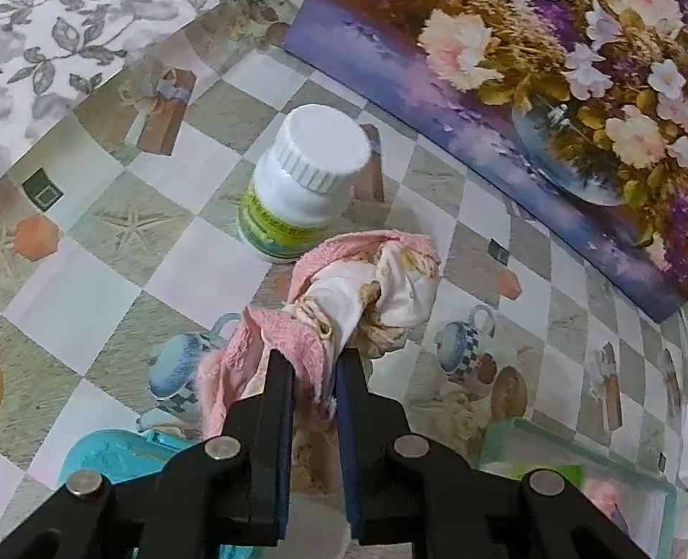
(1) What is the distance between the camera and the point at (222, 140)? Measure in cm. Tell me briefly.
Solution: It's 32.7 centimetres away.
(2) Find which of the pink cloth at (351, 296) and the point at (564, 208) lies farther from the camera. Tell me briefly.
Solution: Looks like the point at (564, 208).
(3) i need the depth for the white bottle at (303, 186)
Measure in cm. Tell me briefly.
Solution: Around 23.2 centimetres.
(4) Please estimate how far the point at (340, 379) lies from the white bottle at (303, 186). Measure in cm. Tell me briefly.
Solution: About 14.8 centimetres.
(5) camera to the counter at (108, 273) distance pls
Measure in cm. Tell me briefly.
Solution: Approximately 24.6 centimetres.
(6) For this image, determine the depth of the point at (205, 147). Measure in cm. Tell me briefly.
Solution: The depth is 31.6 centimetres.
